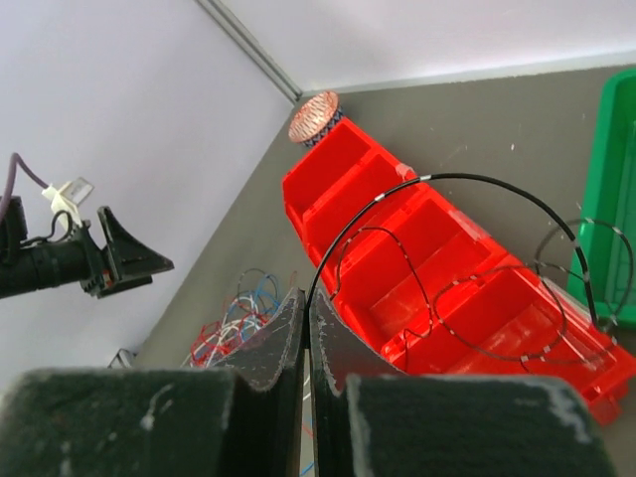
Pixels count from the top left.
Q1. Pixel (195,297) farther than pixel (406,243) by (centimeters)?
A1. 33.5 centimetres

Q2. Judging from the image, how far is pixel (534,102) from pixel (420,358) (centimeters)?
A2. 35.9 centimetres

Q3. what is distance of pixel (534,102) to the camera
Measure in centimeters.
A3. 48.7 centimetres

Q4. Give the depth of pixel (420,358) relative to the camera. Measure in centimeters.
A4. 35.7 centimetres

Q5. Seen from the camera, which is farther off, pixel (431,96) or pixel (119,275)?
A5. pixel (431,96)

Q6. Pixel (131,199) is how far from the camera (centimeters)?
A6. 81.6 centimetres

